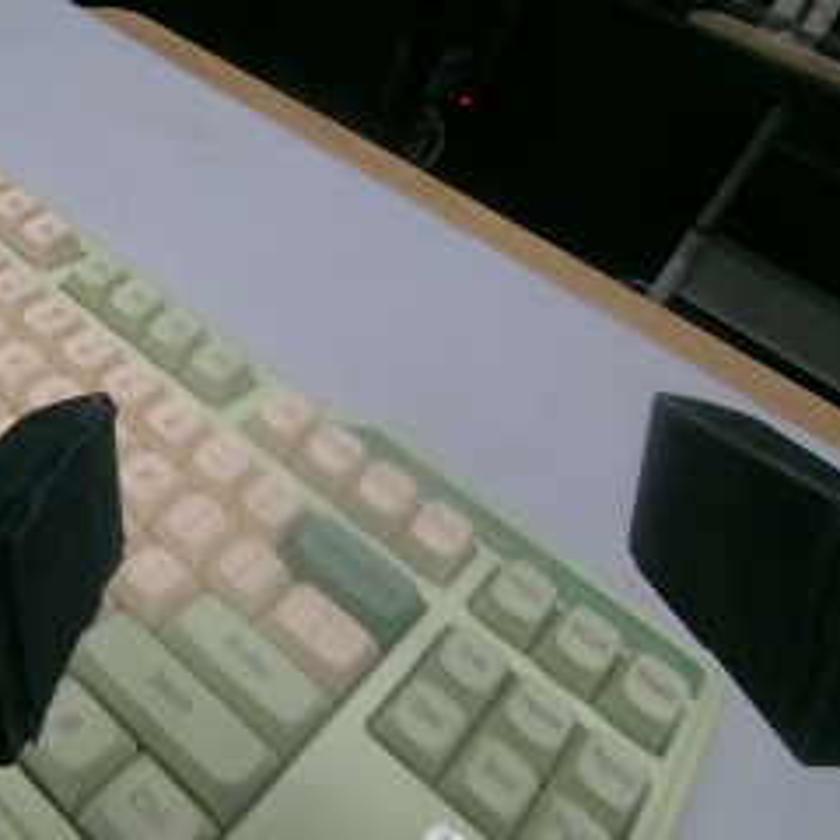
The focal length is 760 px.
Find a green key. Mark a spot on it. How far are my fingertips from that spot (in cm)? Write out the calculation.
Where the fingertips would meet: pixel (377, 464), depth ~ 11.2 cm
Green key: pixel (274, 698), depth ~ 16.6 cm
Forward = object depth - fingertip depth = 16.6 - 11.2 = 5.4 cm
Right of the fingertips ~ -1.8 cm
Down from the fingertips ~ 5.5 cm
Distance = sqrt(forward**2 + right**2 + down**2) = sqrt(5.4**2 + (-1.8)**2 + 5.5**2) = 7.9 cm
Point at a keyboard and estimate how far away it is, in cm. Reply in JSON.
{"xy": [362, 673], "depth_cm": 18.0}
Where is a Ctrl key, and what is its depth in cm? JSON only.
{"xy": [124, 803], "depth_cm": 14.4}
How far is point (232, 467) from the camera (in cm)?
20.9
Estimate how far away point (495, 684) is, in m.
0.18
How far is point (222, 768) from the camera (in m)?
0.15
